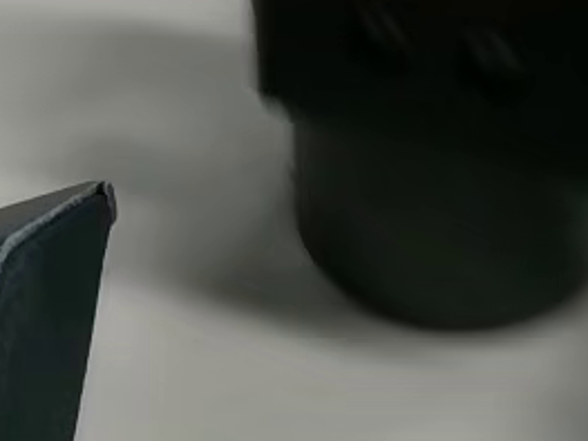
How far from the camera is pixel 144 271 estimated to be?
0.388 feet

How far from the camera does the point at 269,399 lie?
4.14 inches

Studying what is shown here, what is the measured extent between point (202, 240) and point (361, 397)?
3.2 centimetres

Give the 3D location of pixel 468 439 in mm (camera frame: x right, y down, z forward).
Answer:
(20, 25, 101)

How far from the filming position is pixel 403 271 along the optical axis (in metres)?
0.108

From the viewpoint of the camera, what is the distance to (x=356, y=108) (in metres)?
0.087

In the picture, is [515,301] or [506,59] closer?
[506,59]

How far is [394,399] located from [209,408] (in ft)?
0.071

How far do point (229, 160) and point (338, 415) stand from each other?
4.4 cm

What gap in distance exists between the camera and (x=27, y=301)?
0.251 ft

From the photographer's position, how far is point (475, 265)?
105mm

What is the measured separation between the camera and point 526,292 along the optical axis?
10.9 cm

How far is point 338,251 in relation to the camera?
0.114m

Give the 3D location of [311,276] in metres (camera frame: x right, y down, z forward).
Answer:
(0.002, 0.007, 0.119)

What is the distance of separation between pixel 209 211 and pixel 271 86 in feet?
0.131

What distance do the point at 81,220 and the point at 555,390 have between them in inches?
2.30

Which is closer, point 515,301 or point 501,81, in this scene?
point 501,81

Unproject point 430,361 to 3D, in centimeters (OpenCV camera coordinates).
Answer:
(1.7, 1.7, 10.9)

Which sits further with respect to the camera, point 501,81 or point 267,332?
point 267,332

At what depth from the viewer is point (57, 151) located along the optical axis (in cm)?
13.2

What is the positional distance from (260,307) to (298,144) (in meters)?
0.022
